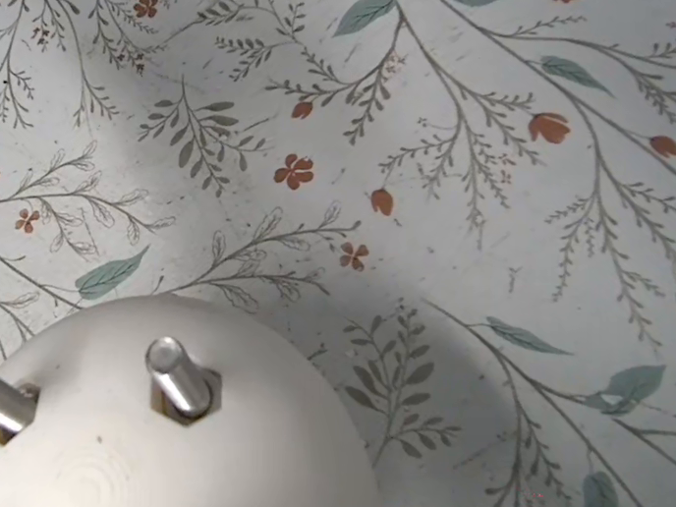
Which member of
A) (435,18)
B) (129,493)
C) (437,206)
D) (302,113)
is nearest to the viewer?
(129,493)

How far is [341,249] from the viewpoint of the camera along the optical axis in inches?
10.82

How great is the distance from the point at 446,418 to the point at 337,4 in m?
0.19

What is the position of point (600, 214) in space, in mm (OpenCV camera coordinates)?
(96, -14, 281)

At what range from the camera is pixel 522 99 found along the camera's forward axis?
11.94 inches

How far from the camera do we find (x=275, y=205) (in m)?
0.28

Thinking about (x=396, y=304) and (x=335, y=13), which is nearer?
(x=396, y=304)

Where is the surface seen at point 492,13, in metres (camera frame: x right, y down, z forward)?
(0.067, -0.103, 0.324)

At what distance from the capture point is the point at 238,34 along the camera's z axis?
1.059ft

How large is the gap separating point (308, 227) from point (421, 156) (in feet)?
0.18

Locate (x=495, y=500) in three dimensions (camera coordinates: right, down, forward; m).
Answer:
(0.049, 0.076, 0.237)

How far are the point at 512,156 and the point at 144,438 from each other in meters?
0.20

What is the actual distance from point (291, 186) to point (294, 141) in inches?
0.83

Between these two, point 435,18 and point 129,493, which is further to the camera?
point 435,18

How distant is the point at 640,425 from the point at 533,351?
3.8 centimetres

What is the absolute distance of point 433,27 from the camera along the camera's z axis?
1.053ft

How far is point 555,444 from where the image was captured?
0.24 meters

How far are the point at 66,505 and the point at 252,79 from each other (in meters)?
0.22

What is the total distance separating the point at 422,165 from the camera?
290 mm

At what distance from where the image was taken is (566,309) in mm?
265

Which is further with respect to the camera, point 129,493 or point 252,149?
point 252,149

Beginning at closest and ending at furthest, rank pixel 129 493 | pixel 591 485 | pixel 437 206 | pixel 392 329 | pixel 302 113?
pixel 129 493, pixel 591 485, pixel 392 329, pixel 437 206, pixel 302 113

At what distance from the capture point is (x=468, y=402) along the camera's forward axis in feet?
0.82
